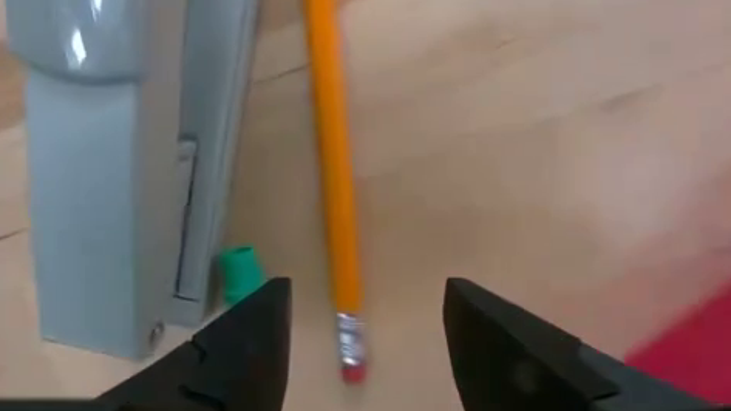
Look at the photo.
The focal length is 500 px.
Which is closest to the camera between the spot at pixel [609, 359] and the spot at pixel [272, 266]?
the spot at pixel [609, 359]
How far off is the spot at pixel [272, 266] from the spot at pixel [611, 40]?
4.1 inches
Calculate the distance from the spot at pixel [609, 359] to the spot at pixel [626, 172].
2.9 inches
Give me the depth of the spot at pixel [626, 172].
5.1 inches
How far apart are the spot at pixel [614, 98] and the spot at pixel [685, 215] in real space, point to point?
1.4 inches
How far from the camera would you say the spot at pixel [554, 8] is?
5.0 inches
